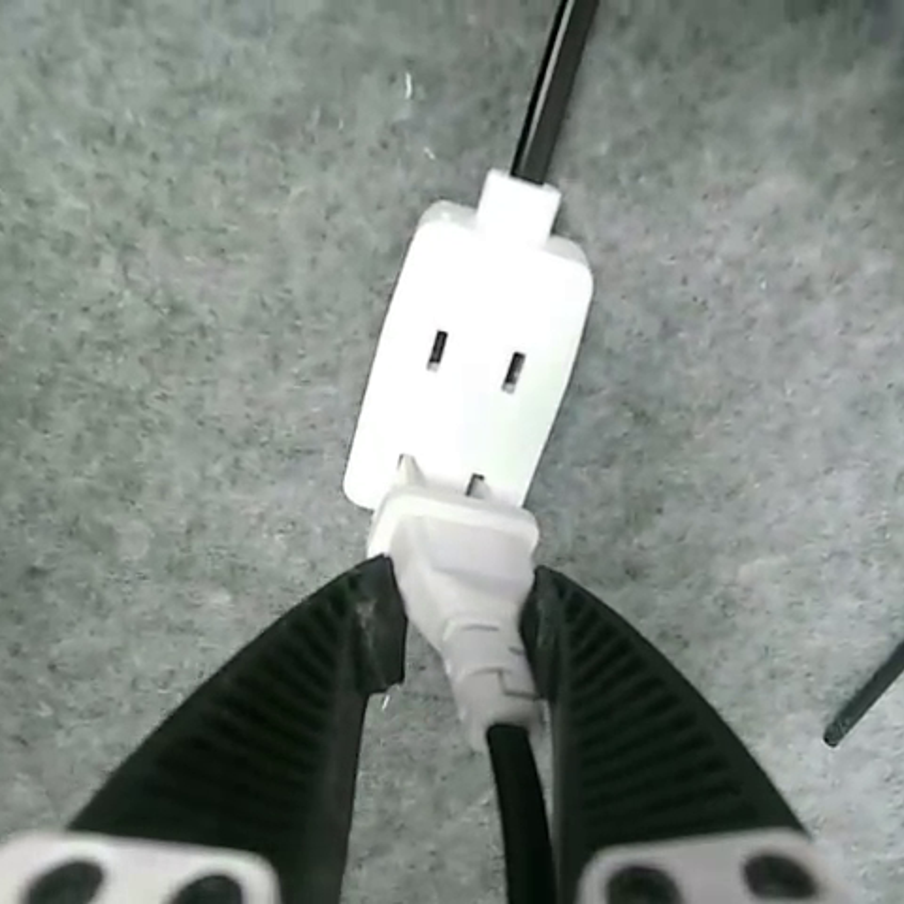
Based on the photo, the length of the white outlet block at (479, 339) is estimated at 4.7 cm.
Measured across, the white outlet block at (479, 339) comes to 2.9 cm.
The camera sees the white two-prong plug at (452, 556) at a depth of 12.2 cm.
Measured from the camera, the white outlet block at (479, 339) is 12.7 cm away.
